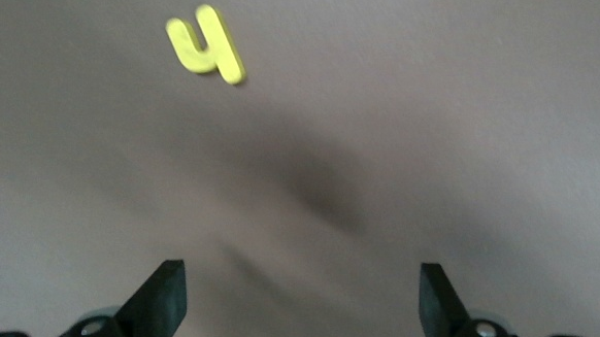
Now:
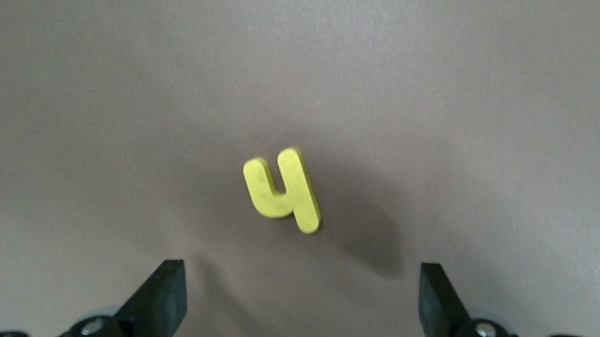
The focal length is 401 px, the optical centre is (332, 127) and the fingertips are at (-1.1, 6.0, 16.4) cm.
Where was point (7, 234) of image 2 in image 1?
out of view
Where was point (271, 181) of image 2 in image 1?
[194, 39]
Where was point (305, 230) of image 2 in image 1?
[229, 79]
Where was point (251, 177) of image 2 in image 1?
[174, 35]
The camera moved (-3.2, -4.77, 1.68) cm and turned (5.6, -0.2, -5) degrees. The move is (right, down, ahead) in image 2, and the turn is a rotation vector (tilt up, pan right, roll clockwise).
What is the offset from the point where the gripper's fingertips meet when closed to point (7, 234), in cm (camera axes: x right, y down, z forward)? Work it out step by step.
Match in image 1: out of view, so can't triangulate
Depth ≈ 17.2 cm
Right of the camera ≈ -14.1 cm
Down from the camera ≈ 4.7 cm
From the fingertips = (right, down, depth) - fingertips = (-14.1, 4.7, 17.2) - (-1.1, 6.0, 16.4) = (-13.0, -1.3, 0.8) cm
Between the fingers? no
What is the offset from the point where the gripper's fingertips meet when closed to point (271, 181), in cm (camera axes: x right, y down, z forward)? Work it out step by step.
Match in image 1: (194, 39)
Lens distortion: small
Corrected for the turn = (194, 39) rotated by (-5.6, 0.2, 5) degrees = (204, 68)
Disparity in y = 68 - 181 = -113 px
Pixels from centre = 68 - 127 = -59 px
Depth = (focal length * move down - pixels from centre * move ahead) / disparity = (401 * (-4.77) - (-59) * 1.68) / (-113) = (-1912.77 - (-99.12)) / (-113) = -1813.65 / (-113) = 16.1 cm
Right of the camera = (x - centre x) * depth / focal length = (271 - 332) * 16.1 / 401 = -2.4 cm
Down from the camera = (y - centre y) * depth / focal length = (181 - 127) * 16.1 / 401 = 2.2 cm
From the fingertips = (right, down, depth) - fingertips = (-2.4, 2.2, 16.1) - (-1.1, 6.0, 16.4) = (-1.3, -3.8, -0.3) cm
Between the fingers? no
